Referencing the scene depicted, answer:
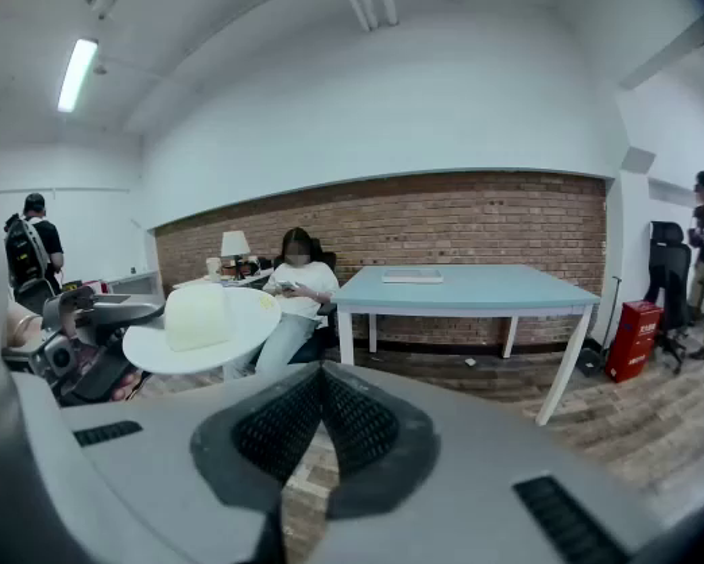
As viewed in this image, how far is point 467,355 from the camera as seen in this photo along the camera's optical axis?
1.564 metres

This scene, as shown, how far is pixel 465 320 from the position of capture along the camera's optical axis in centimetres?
151.5

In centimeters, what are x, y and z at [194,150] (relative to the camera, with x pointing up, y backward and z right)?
(148.0, -160.7, -174.6)

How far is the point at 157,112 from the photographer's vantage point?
5.243 feet

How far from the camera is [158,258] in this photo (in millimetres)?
2453

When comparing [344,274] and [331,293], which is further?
[344,274]

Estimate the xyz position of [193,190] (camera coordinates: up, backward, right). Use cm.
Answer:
(101.4, -174.1, -177.2)

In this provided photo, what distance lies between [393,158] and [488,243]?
2.983 ft

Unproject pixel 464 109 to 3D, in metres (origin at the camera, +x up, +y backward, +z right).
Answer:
(1.117, -1.030, 0.801)

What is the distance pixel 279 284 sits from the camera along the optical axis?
1.196 metres

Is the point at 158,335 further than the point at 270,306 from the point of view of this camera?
No

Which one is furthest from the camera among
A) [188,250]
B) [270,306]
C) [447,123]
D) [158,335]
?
[188,250]

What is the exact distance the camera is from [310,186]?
1475 mm

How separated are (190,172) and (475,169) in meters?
2.775

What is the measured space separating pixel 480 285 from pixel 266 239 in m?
1.737

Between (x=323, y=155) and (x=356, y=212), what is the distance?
50.8 centimetres

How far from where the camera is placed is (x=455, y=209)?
1.356 m

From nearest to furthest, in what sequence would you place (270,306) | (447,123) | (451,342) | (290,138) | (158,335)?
1. (158,335)
2. (270,306)
3. (447,123)
4. (290,138)
5. (451,342)

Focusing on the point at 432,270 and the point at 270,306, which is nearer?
the point at 270,306

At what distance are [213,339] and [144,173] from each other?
3964 millimetres

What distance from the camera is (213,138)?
4.965ft

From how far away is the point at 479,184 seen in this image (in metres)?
1.264

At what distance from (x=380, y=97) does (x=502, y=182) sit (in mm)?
1054
